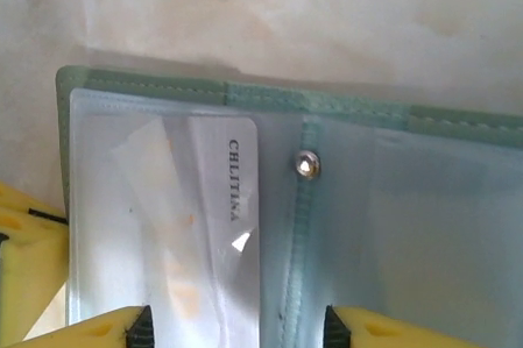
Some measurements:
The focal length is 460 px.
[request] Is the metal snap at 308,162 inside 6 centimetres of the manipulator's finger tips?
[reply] yep
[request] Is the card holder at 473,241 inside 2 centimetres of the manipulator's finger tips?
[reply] nope
